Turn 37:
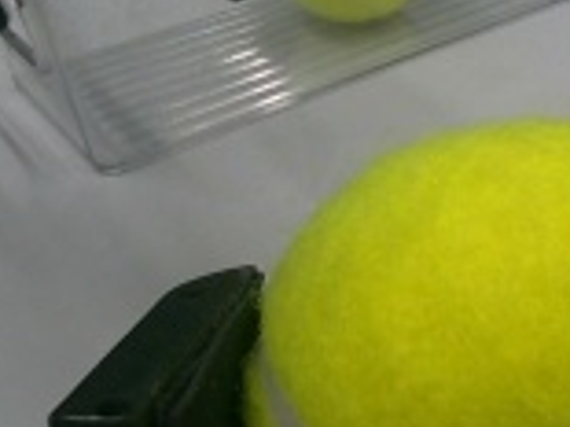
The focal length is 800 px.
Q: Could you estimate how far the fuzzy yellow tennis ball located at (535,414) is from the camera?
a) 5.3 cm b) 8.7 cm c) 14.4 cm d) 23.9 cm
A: a) 5.3 cm
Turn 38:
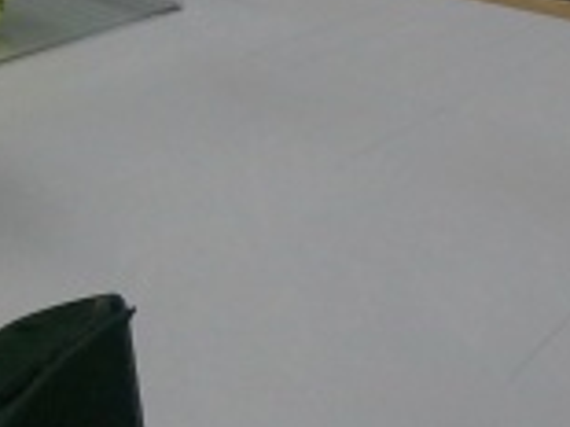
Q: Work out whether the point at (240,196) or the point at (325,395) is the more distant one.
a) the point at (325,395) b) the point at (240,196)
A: b) the point at (240,196)
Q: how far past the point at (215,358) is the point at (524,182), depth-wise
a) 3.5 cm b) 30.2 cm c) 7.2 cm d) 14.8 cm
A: c) 7.2 cm
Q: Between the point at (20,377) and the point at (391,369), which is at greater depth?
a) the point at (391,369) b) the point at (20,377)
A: a) the point at (391,369)
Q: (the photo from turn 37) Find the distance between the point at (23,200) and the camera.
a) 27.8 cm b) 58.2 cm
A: a) 27.8 cm
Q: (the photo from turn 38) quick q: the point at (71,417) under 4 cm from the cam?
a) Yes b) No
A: b) No
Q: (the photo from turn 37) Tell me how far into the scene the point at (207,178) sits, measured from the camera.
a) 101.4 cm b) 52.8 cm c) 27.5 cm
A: c) 27.5 cm
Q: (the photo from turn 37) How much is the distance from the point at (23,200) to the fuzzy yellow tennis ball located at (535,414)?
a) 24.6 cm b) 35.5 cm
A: a) 24.6 cm
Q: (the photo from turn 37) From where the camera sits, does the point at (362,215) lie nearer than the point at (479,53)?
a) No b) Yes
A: b) Yes
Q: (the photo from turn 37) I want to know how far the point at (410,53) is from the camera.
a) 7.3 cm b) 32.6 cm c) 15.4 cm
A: b) 32.6 cm
